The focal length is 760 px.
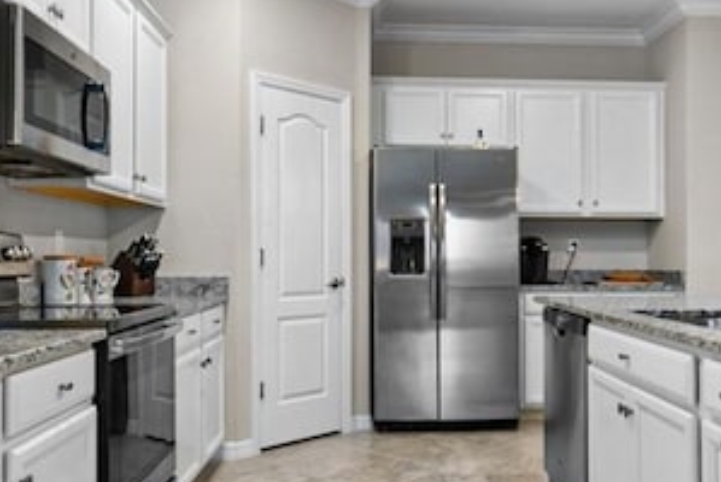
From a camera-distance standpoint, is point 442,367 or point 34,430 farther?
point 442,367

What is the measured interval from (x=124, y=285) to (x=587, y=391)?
7.18 feet

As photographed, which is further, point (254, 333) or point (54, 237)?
point (254, 333)

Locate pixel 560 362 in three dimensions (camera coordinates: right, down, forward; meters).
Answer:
(0.85, 0.51, 3.21)

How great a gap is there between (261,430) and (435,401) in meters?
1.10

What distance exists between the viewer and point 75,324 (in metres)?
2.17

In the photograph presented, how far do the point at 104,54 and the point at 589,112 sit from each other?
136 inches

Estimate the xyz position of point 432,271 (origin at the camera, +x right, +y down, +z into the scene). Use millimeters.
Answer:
(438, 178, 4570)

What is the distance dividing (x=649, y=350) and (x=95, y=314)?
1.86 m

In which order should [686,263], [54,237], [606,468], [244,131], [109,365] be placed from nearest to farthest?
1. [109,365]
2. [606,468]
3. [54,237]
4. [244,131]
5. [686,263]

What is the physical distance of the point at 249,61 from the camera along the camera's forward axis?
160 inches

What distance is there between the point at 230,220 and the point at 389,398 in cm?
148

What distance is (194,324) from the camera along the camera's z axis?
334cm

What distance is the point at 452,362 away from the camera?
4.60 m

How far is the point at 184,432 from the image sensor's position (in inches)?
125

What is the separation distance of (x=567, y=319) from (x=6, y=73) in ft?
7.19

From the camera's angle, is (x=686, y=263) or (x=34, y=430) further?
(x=686, y=263)

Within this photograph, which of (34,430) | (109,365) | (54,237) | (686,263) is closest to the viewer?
(34,430)

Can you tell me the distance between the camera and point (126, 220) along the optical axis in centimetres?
401

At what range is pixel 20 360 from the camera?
5.42 ft

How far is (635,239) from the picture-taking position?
5664 millimetres

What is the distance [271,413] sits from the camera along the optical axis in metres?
4.14

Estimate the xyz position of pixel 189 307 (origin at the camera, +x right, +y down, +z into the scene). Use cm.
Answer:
(-73, 28, 330)
